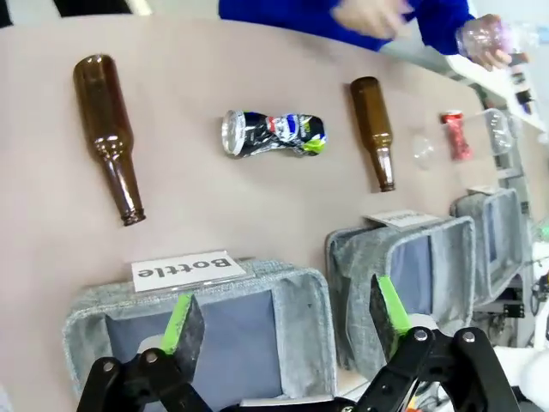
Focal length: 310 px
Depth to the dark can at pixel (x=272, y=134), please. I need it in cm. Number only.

37

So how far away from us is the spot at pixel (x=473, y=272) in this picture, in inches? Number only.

20

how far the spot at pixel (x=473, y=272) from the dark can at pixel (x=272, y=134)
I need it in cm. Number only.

46

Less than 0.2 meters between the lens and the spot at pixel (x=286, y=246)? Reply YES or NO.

NO

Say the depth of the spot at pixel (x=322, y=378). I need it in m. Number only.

0.36

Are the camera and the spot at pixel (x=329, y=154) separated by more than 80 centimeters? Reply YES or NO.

NO

